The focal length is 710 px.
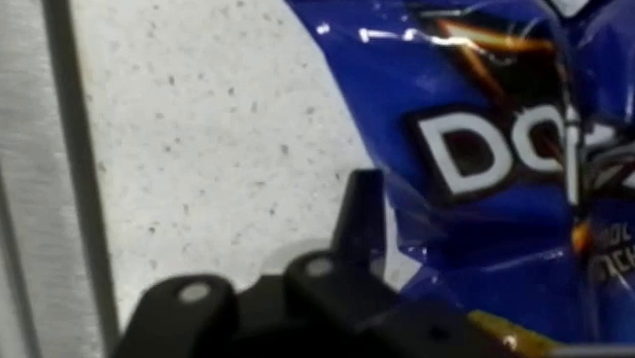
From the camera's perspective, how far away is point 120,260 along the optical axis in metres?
0.246

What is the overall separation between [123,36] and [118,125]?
0.094ft

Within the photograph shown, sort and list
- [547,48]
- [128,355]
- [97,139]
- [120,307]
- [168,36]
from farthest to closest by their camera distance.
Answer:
1. [120,307]
2. [97,139]
3. [168,36]
4. [547,48]
5. [128,355]

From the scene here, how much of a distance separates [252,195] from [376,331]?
129mm

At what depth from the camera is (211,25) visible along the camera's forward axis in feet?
0.640

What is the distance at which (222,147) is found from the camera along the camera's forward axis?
0.214 meters

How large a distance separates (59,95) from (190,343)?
13.4cm

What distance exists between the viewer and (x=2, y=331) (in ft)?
0.910

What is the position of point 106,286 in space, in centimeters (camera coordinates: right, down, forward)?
(-6.7, 3.4, 25.1)

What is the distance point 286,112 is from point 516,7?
0.288ft

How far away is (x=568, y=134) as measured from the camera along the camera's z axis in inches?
5.35

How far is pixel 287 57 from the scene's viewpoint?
19.4 centimetres

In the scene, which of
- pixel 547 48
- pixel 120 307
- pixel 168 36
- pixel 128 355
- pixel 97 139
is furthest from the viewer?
pixel 120 307

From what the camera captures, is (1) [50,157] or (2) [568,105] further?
(1) [50,157]

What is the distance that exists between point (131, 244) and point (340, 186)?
0.242ft

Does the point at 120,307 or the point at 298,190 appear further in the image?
the point at 120,307

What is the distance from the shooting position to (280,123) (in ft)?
0.671

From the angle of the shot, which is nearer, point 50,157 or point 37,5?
point 37,5

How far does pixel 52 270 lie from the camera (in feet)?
0.818

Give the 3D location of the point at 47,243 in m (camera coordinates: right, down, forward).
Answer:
(-0.083, 0.019, 0.244)

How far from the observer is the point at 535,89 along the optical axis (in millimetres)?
134

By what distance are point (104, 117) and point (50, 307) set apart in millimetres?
76

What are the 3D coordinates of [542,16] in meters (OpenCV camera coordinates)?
(0.043, -0.031, 0.129)
